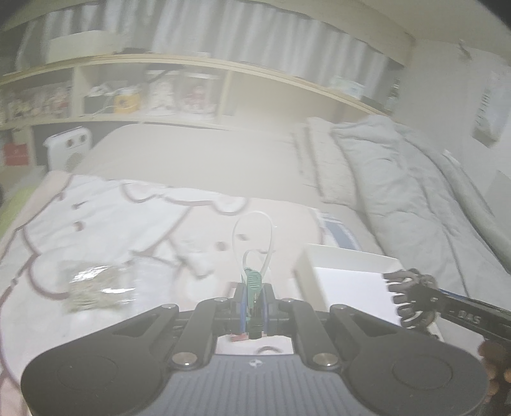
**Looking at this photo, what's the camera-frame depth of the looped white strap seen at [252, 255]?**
About 43.6 centimetres.

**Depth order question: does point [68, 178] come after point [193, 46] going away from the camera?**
no

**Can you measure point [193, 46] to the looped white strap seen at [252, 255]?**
The distance is about 112.7 centimetres.

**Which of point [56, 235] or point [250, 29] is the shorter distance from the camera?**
It's point [56, 235].

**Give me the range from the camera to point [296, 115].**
It's about 116.3 centimetres away.

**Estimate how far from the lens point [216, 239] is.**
I'd estimate 44.0 centimetres.

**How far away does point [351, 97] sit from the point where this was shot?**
The camera is 90.2 centimetres from point [351, 97].

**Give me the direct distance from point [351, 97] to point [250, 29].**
Best guess: 60.4 centimetres.

